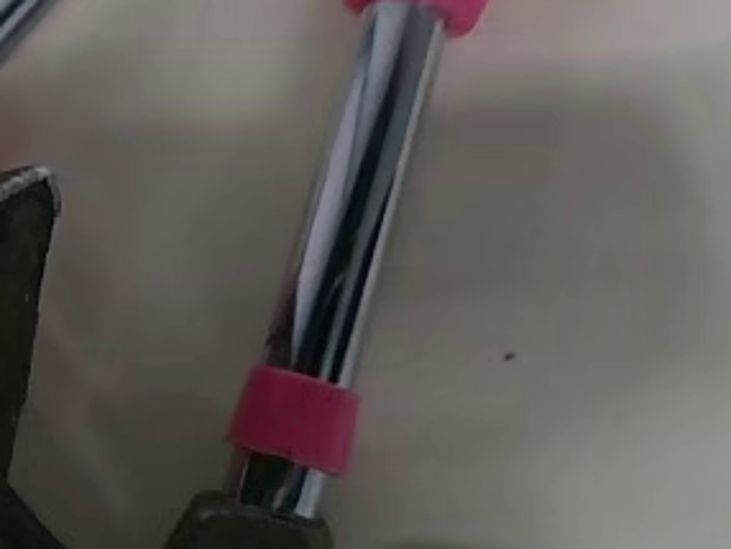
I need to know: is the surface at (226, 320) over 2.1 in from the camera? True or false?
Answer:
true
Camera distance of the surface at (287, 527)?
Answer:
3.6 in
Is the surface at (369, 57) nearer than 2.7 in to the camera or not? True or false?
Answer:
false
Measure how far the surface at (152, 374) and the surface at (405, 330) are from each other.
Answer:
1.1 in
Not the pixel distance, the real one: how far is the surface at (287, 527) from the surface at (226, 320)?
Answer:
1.0 in
Report the depth value at the surface at (152, 374).
Answer:
4.2 in
